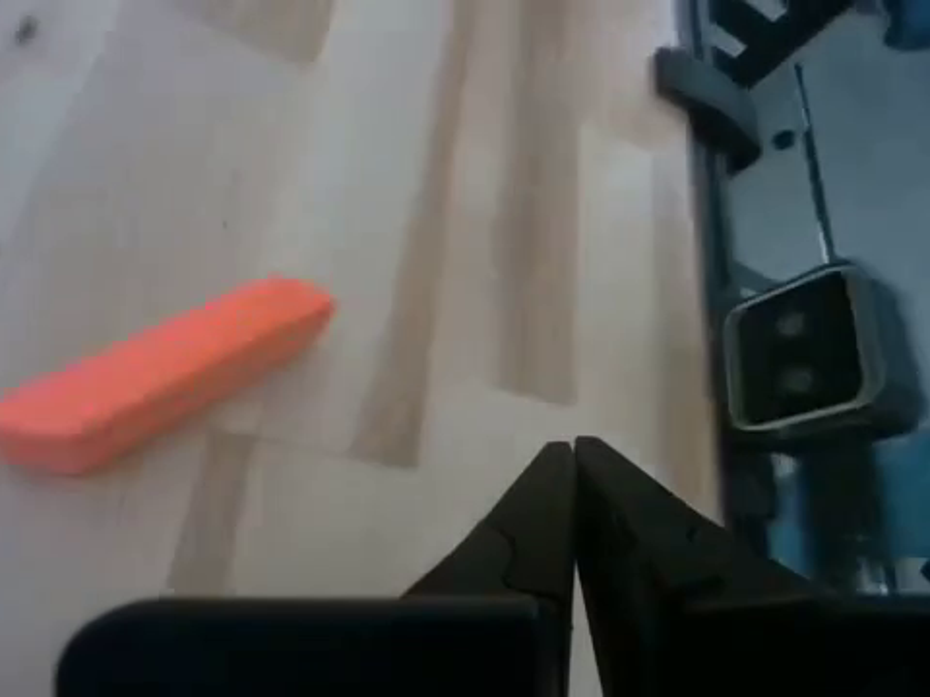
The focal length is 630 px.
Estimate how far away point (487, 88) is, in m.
0.202
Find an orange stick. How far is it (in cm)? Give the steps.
Position in the image: (157, 372)
Opposite edges: (138, 333), (179, 423)
Size in the image = √((179 - 138)² + (423 - 333)²) = 99 px
Actual size ≈ 1.8 cm
Depth = focal length × actual size / size in the image = 630 × 1.8 / 99 = 11.5 cm
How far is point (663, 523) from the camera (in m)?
0.072
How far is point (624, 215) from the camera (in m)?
0.215
